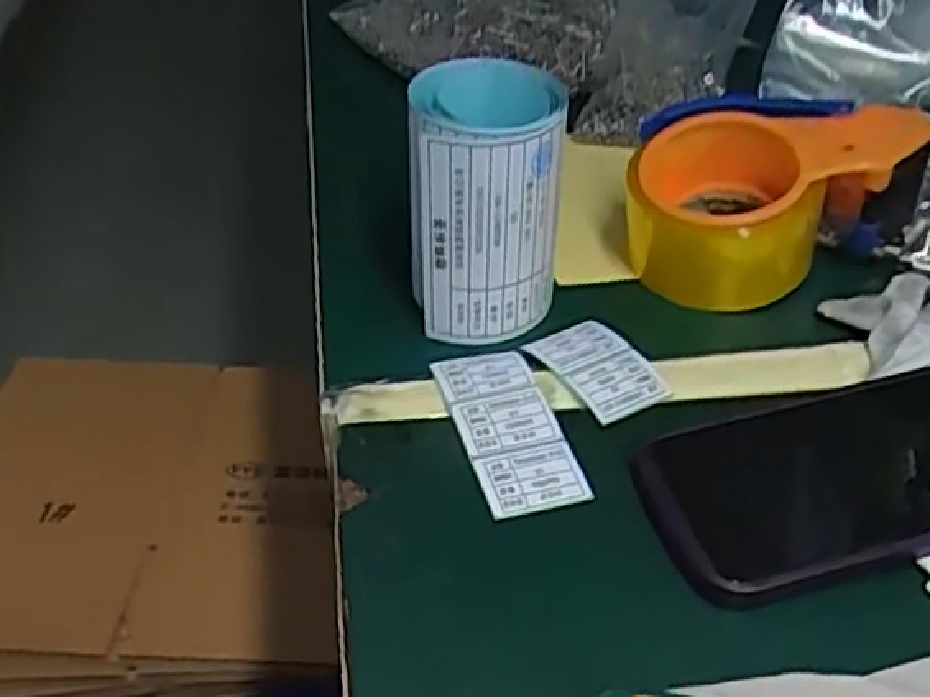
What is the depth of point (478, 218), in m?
0.418
